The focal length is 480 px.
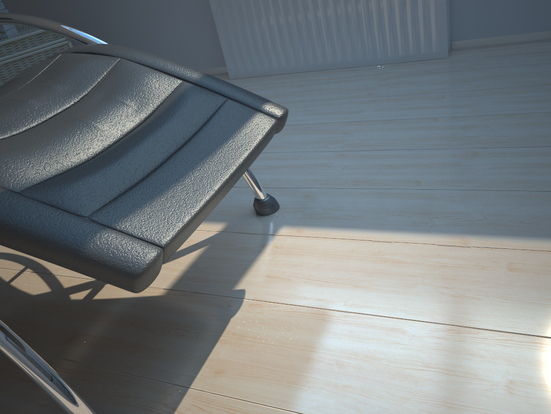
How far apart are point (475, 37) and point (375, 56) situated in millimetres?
472

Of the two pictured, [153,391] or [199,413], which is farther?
[153,391]

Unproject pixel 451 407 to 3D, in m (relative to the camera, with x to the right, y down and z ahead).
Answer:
(0.29, 0.33, 0.78)

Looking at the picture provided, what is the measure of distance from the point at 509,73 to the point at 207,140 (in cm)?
150

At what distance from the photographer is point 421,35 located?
225 cm

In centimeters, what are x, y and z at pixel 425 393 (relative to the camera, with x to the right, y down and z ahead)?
(25, 31, 81)

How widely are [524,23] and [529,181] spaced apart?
1276 mm

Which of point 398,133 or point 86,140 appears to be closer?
point 86,140

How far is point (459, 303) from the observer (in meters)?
0.96

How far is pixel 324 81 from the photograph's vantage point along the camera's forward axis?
237 cm

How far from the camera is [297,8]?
2400 millimetres

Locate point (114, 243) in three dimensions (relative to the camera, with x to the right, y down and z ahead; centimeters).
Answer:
(-24, 5, 71)

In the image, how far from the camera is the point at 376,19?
2289 mm

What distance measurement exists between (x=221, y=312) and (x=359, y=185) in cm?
59

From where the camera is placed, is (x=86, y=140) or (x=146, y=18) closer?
(x=86, y=140)

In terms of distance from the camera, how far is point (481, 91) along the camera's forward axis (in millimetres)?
1843

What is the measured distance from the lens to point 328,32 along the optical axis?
7.90ft

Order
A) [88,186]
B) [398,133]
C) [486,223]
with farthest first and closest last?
[398,133], [486,223], [88,186]

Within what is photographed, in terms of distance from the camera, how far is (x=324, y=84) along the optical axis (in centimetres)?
233

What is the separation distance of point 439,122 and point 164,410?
131 centimetres

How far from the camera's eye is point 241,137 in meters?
1.01

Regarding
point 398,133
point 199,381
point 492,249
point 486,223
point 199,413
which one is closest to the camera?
point 199,413

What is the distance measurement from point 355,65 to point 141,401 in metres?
2.00
